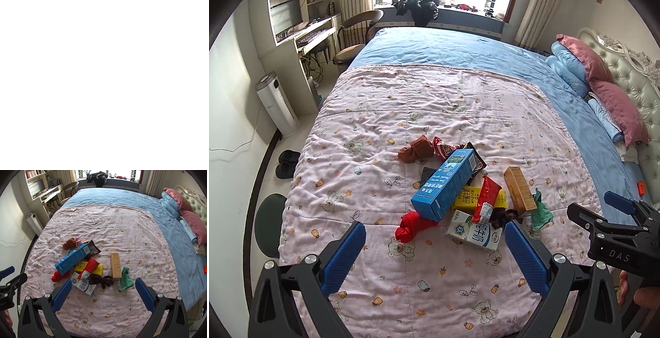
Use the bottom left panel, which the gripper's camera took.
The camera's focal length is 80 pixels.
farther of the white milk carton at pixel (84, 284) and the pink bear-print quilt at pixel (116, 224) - the pink bear-print quilt
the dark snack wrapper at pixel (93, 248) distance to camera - 0.398 meters
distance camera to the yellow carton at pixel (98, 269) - 0.330 meters
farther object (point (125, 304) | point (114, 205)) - point (114, 205)
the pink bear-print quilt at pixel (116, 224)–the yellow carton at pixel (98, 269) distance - 0.364 meters
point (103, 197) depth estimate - 0.803 meters
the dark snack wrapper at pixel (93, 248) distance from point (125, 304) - 0.310 meters
